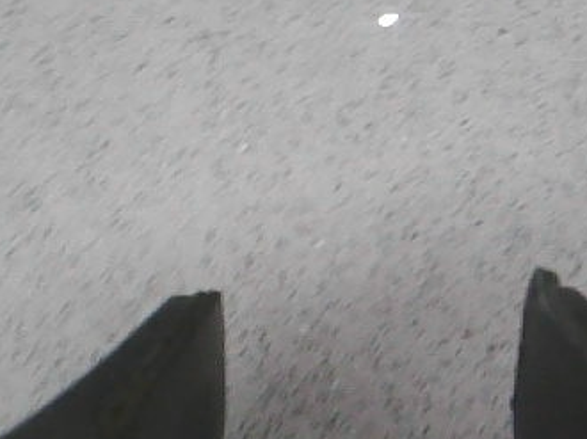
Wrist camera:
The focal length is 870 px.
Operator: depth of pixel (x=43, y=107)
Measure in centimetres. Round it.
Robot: 36 centimetres
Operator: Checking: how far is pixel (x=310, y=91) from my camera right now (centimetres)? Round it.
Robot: 36 centimetres
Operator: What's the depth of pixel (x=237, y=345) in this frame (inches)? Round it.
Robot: 13 inches
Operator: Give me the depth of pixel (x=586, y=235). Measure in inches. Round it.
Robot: 13 inches
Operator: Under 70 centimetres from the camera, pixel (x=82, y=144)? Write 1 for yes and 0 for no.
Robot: 1
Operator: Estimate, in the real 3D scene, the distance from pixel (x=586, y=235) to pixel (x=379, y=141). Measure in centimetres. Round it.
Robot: 9 centimetres
